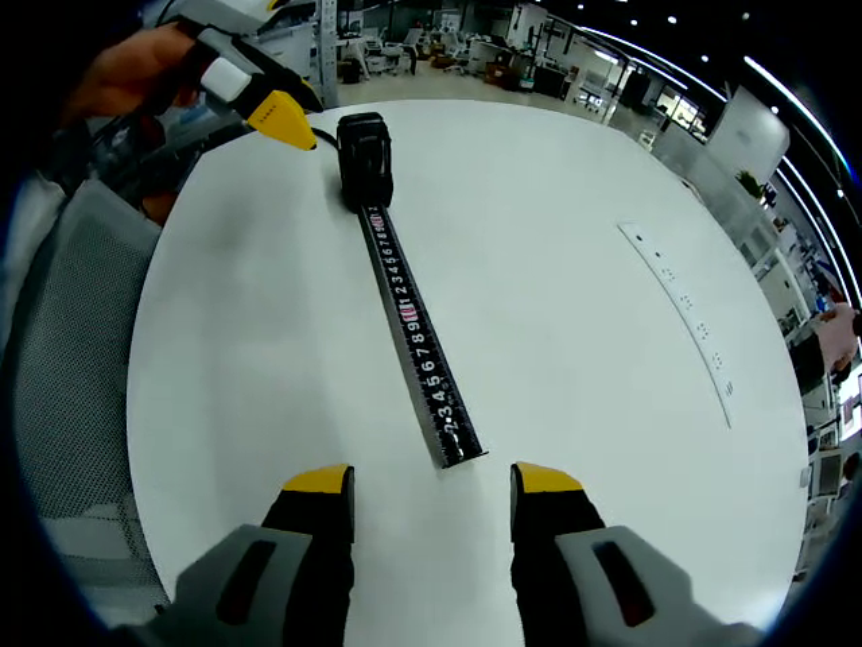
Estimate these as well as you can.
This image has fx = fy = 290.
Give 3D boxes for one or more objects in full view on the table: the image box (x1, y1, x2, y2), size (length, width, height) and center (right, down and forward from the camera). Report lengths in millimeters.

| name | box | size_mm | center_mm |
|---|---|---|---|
| black tape measure | [338, 113, 485, 468] | [272, 41, 78] | [-23, -51, 181] |

